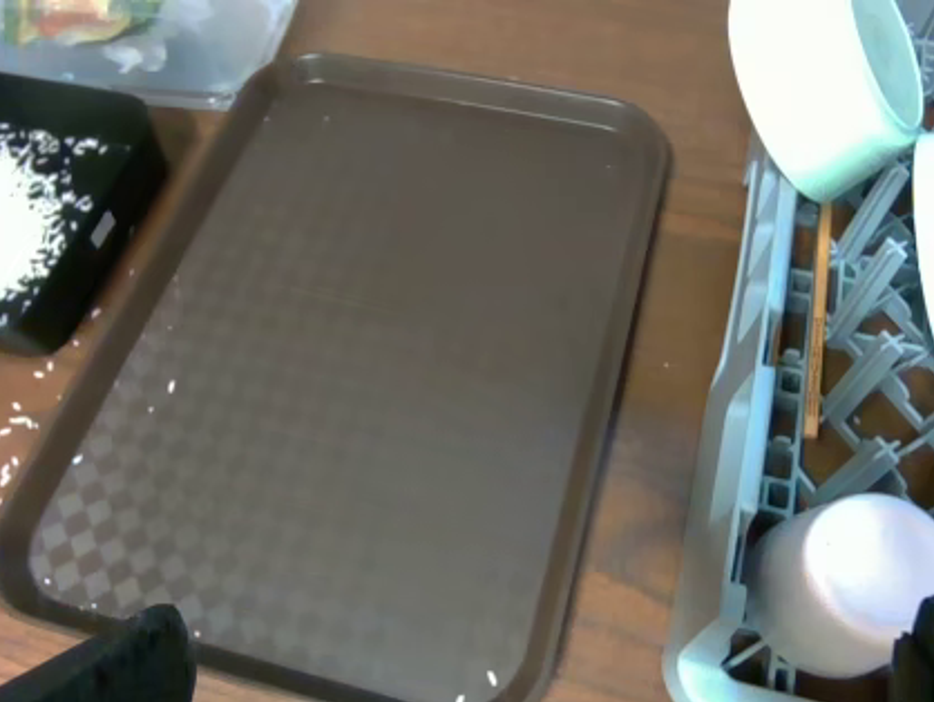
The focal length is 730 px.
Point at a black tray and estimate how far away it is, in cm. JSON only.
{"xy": [313, 466], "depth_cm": 39.5}
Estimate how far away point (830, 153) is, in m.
0.33
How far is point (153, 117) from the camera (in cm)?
50.9
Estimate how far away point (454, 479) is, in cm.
39.0
